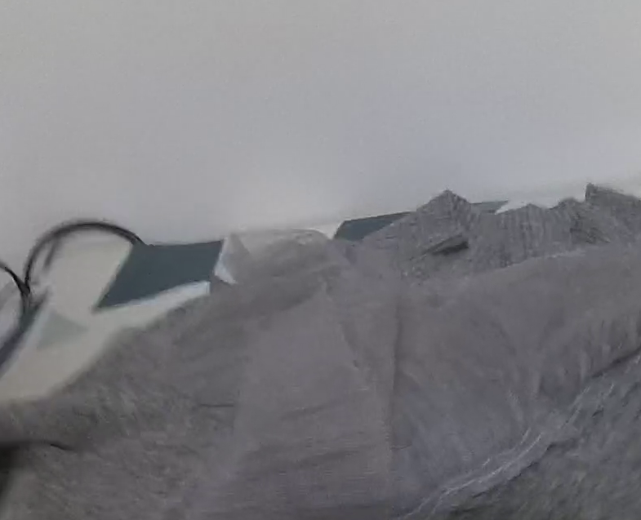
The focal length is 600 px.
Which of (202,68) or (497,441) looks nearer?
(497,441)

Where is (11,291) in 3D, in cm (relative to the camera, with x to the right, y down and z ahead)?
(-26.1, 1.5, 47.0)

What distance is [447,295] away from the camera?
0.732 feet

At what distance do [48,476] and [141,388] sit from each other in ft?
0.18

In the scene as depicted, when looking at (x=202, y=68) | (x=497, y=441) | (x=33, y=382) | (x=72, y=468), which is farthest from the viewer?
(x=202, y=68)

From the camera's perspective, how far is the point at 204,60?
0.40m

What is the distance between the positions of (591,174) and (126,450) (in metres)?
0.31

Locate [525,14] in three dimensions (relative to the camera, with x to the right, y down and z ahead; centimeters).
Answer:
(11.5, -15.1, 32.6)

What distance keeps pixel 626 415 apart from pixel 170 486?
0.15 meters

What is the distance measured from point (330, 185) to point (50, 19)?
0.25 meters

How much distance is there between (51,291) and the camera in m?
0.43

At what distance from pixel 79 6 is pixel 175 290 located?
0.751ft

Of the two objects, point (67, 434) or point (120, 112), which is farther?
point (120, 112)

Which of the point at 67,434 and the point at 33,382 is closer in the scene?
the point at 67,434

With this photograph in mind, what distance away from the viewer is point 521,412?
0.574 ft

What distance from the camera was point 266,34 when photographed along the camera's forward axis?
38.0cm

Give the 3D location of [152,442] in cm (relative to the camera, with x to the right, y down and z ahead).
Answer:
(-6.6, 6.8, 22.1)

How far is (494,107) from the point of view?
1.179ft

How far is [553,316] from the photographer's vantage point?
21.2cm

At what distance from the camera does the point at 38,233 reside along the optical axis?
1.672 feet

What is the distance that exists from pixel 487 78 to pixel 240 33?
0.523ft

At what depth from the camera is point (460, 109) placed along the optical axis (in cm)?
36.7

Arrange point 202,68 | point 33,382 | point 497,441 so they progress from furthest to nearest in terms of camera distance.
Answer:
1. point 202,68
2. point 33,382
3. point 497,441
